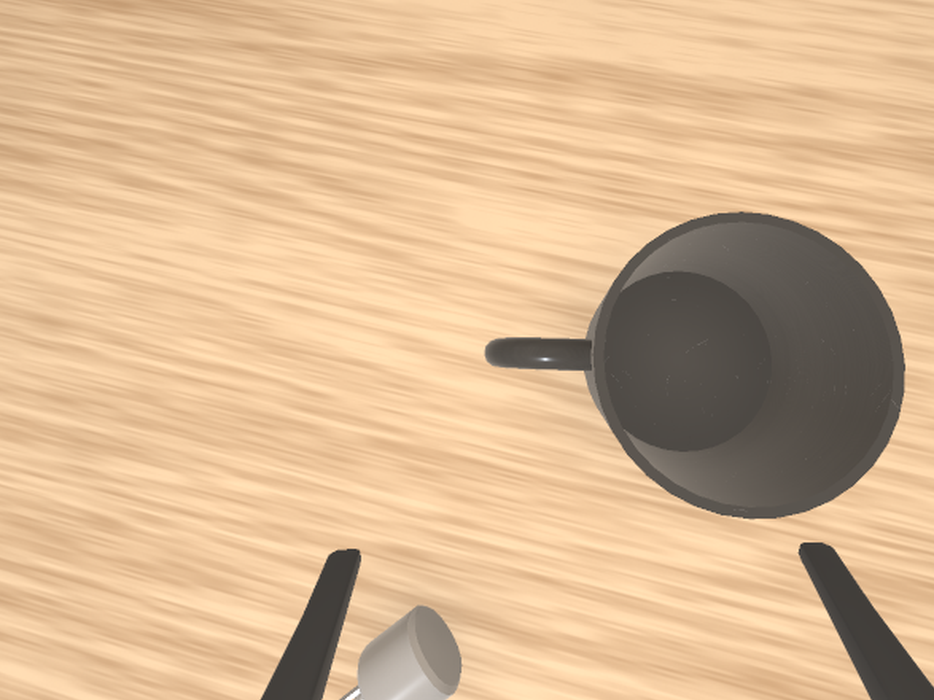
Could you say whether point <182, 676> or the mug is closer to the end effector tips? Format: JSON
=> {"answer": "mug"}
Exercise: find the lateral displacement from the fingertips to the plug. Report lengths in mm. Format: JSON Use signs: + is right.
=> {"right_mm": -52}
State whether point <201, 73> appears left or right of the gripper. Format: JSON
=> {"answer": "left"}
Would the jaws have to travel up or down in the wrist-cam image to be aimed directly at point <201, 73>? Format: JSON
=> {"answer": "up"}
